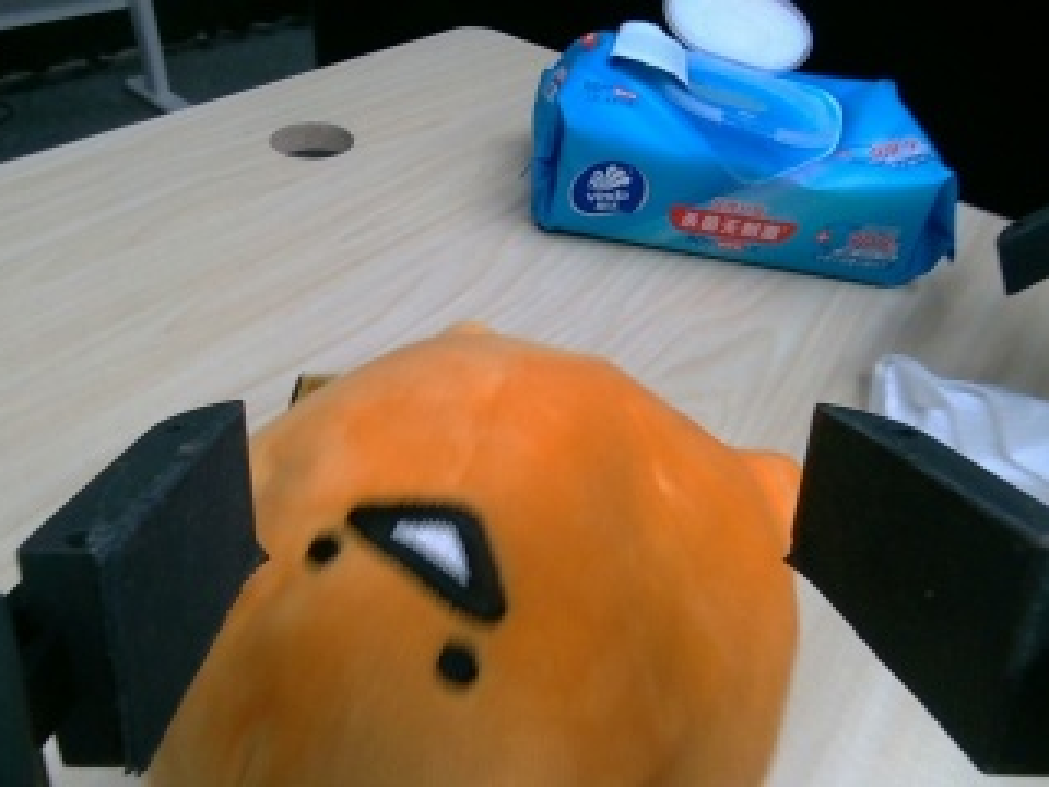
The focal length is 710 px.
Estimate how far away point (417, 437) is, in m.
0.120
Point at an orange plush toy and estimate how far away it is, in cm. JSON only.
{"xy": [513, 614], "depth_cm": 10.5}
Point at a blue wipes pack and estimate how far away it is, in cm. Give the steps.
Location: (709, 155)
Edges: (535, 116), (956, 187)
Apparent size = √((956 − 535)² + (187 − 116)²) = 427 px
Physical size ≈ 19.5 cm
Depth = focal length × physical size ÷ apparent size = 710 × 19.5 ÷ 427 = 32.4 cm
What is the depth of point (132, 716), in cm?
6.5
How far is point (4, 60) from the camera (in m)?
1.862
